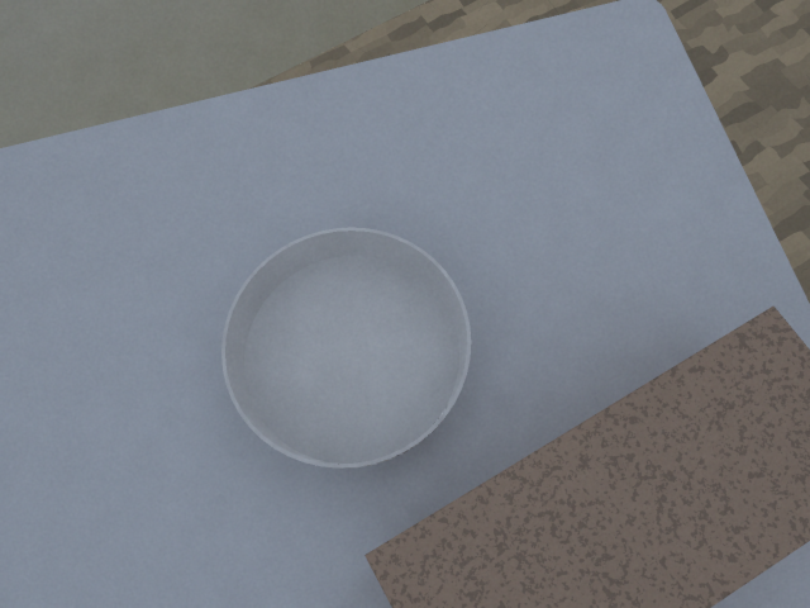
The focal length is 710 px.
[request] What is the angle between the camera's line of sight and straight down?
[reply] 20 degrees
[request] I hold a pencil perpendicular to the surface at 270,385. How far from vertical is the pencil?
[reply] 0 degrees
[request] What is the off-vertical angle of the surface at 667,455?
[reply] 90 degrees
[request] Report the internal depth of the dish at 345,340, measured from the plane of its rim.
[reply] 28mm
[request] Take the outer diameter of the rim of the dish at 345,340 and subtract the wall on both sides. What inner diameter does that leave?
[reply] 138mm
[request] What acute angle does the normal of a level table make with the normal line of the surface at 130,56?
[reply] 90 degrees
